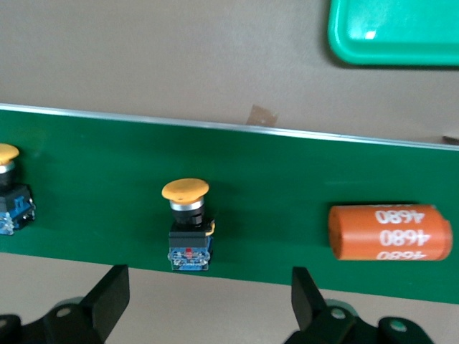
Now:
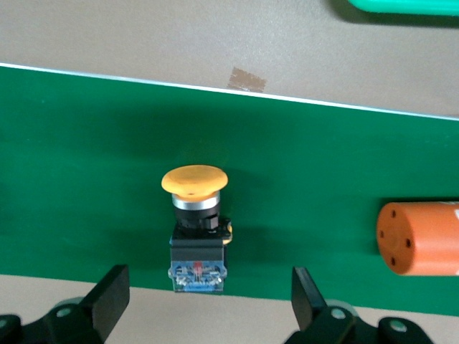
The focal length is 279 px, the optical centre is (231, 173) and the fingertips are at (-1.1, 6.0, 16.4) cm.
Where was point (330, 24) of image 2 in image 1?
[327, 70]
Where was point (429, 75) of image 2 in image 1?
[411, 106]
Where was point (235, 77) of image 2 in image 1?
[254, 112]
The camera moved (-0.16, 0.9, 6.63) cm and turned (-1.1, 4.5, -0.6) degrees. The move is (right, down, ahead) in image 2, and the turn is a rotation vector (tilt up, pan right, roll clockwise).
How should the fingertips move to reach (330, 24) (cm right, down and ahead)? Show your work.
In image 1: (327, 70)
Lens distortion: small
Without the rotation = (327, 70) rotated by (1.1, -4.5, 0.6) degrees = (305, 67)
Parallax in y = 67 - 24 = 43 px
Pixels from centre = 67 - 173 = -106 px
Depth = (focal length · move down - pixels from centre · move ahead) / parallax = (279 · 0.9 - (-106) · 6.63) / 43 = (251.1 - (-702.78)) / 43 = 953.88 / 43 = 22.2 cm
Right of the camera ≈ 8.0 cm
Down from the camera ≈ -12.0 cm
From the fingertips = (right, down, depth) - fingertips = (8.0, -12.0, 22.2) - (-1.1, 6.0, 16.4) = (9.1, -18.0, 5.8) cm
Between the fingers? no
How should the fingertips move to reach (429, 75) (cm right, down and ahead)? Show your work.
In image 1: (411, 106)
Lens distortion: small
Without the rotation = (411, 106) rotated by (1.1, -4.5, 0.6) degrees = (383, 105)
Parallax in x = 383 - 429 = -46 px
Pixels from centre = 383 - 231 = 152 px
Depth = (focal length · move right - pixels from centre · move ahead) / parallax = (279 · (-0.16) - 152 · 6.63) / (-46) = (-44.64 - 1007.76) / (-46) = -1052.4 / (-46) = 22.9 cm
Right of the camera ≈ 16.5 cm
Down from the camera ≈ -8.1 cm
From the fingertips = (right, down, depth) - fingertips = (16.5, -8.1, 22.9) - (-1.1, 6.0, 16.4) = (17.6, -14.1, 6.5) cm
Between the fingers? no
